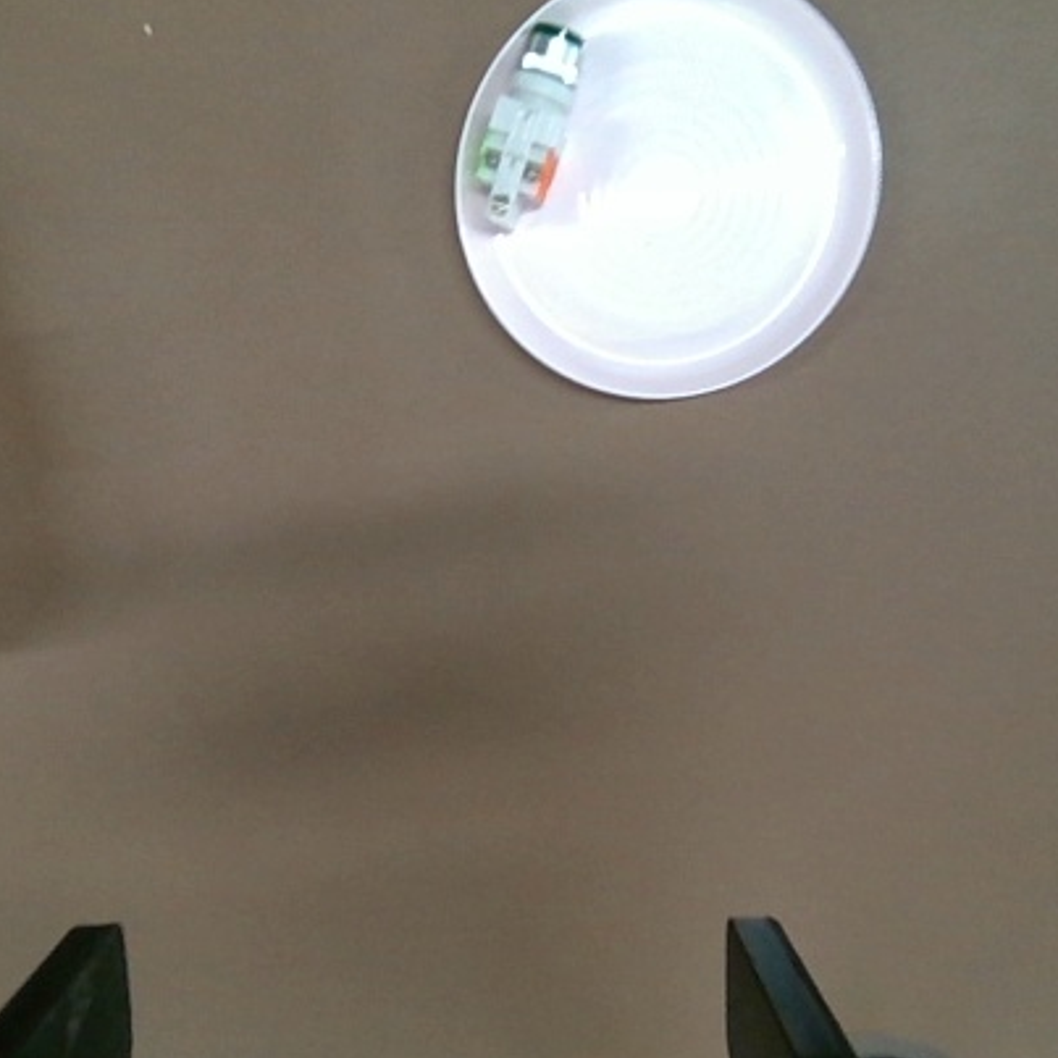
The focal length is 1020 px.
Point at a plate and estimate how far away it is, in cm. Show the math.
Pixel: (694, 240)
Edges: (455, 178), (880, 178)
Apparent span = 880 - 455 = 425 px
True span: about 18.7 cm
Depth = focal length * true span / apparent span = 1020 * 18.7 / 425 = 44.9 cm
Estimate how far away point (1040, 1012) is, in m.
0.54
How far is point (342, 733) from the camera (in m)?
0.54
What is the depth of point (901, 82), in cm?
44.4
